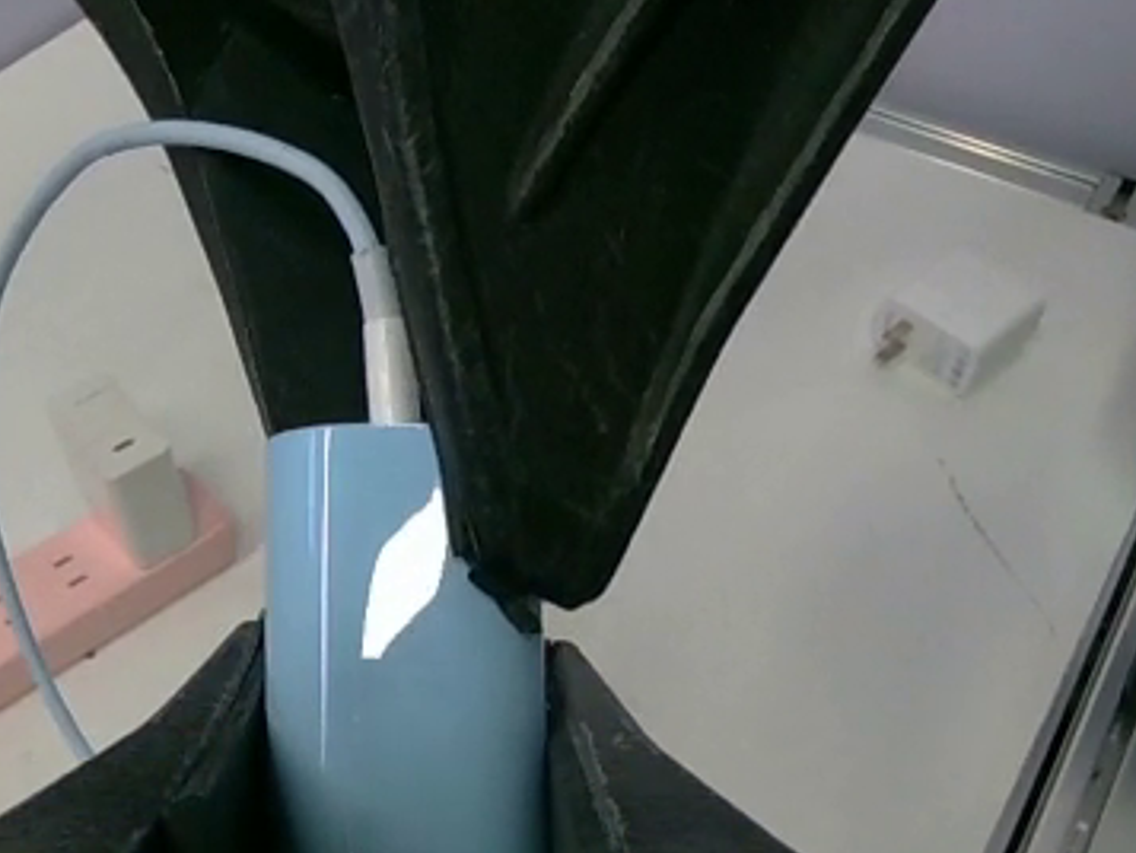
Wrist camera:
A person stands in front of the camera, facing it. Which of their hands, right or left, is farther from the white adapter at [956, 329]? right
Which side should I shove the white adapter from, left or right, so it slides out of the frame across the more distant side edge? right
